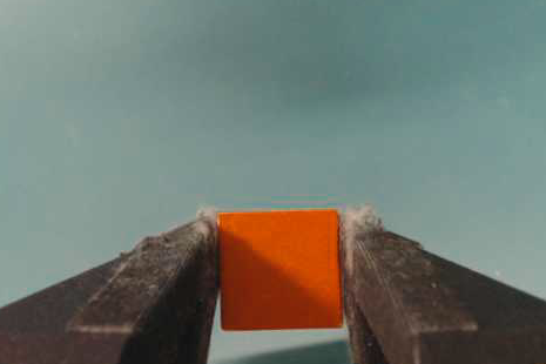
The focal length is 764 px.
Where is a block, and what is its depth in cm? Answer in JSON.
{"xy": [280, 269], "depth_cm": 15.4}
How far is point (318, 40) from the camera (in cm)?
32.3
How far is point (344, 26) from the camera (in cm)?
32.2
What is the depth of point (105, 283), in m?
0.106
